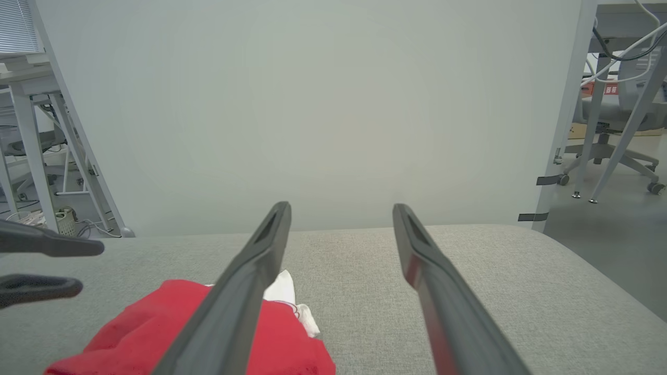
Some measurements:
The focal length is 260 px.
<question>How far into the scene is the office chair at (x=609, y=120), counting from the camera? [mm] Tell me briefly.</question>
<answer>1233 mm, roughly.</answer>
<question>Depth of the point at (x=557, y=21) from the viewer? [mm] Tell me briefly.</question>
<answer>Around 438 mm.</answer>
<question>At what distance from the camera does the point at (x=248, y=153) appear? [mm] Tell me briefly.</question>
<answer>Depth: 634 mm.</answer>
<question>What's the distance to the point at (x=202, y=216) from the camera position? [mm] Tell me briefly.</question>
<answer>Estimated at 736 mm.</answer>
<question>From where this photo was taken, how far away is the point at (x=362, y=23)? [mm] Tell me briefly.</question>
<answer>Maybe 487 mm.</answer>
<question>need distance the point at (x=248, y=153) to the office chair at (x=609, y=120)
[mm] Tell me briefly.</question>
<answer>About 1746 mm, straight-line.</answer>
<question>i need the depth for the point at (x=358, y=280)
[mm] Tell me briefly.</question>
<answer>It's about 329 mm away.</answer>
<question>Does the point at (x=336, y=257) lie farther from the camera than the point at (x=184, y=157)?</question>
<answer>No</answer>
